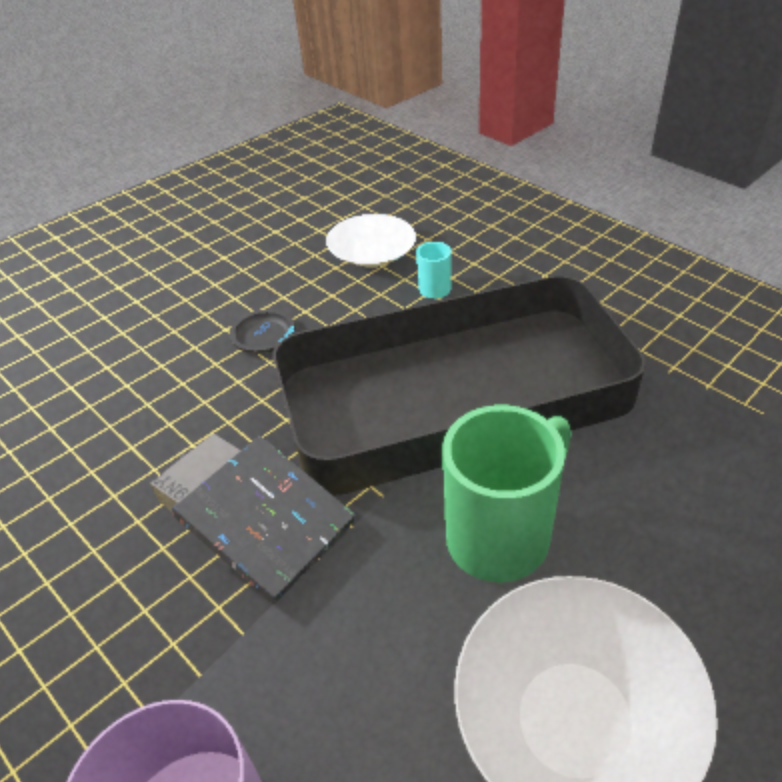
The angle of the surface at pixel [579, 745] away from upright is 90°.
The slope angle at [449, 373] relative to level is 0°.
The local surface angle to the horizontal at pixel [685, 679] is 51°.
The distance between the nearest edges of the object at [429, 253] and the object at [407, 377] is 5 cm.
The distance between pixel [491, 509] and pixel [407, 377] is 22 cm.
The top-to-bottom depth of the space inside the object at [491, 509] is 9 cm.
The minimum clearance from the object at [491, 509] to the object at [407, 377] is 4 cm.
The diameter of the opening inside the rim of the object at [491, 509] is 6 cm.
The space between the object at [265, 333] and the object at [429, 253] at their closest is 13 cm.
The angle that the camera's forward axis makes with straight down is 46°.
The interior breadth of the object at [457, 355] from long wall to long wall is 14 cm.
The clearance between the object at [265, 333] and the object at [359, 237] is 8 cm.
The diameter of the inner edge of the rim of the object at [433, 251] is 3 cm.
